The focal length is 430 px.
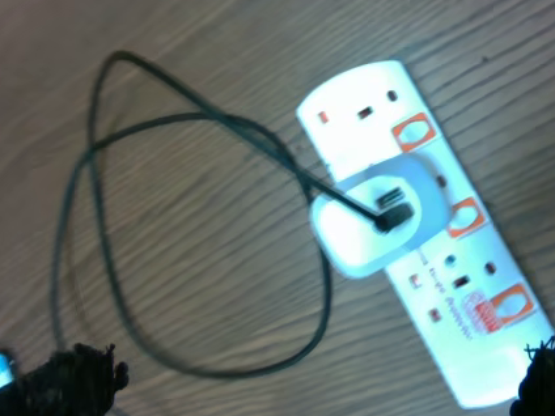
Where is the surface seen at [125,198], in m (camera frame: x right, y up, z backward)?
(-0.118, 0.007, -0.346)

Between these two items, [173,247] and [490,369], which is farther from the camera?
[173,247]

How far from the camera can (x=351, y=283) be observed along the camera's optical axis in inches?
11.02

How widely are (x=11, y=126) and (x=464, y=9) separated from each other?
368mm

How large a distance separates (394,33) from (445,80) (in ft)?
0.138

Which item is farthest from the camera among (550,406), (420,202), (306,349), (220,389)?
(220,389)

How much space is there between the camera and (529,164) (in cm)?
22.8

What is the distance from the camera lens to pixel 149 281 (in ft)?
1.139

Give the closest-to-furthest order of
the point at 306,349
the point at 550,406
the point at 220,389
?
the point at 550,406
the point at 306,349
the point at 220,389

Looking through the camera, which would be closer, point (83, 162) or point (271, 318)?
point (271, 318)

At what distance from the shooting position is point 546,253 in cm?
22.9

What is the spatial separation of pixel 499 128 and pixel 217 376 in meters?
0.266

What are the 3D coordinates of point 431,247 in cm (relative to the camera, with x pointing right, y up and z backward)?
(8.7, -2.2, -23.0)

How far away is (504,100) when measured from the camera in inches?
9.04

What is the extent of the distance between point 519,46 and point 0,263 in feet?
1.484

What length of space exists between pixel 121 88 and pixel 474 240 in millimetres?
274

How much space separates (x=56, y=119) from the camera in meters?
0.364

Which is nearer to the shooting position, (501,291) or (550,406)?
(550,406)

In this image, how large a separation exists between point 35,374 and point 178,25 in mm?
281

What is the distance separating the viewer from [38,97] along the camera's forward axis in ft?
1.212

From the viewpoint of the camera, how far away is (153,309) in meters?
0.349

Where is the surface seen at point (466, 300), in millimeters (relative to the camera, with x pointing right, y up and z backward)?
(105, -51, -225)

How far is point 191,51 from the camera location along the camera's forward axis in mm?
307
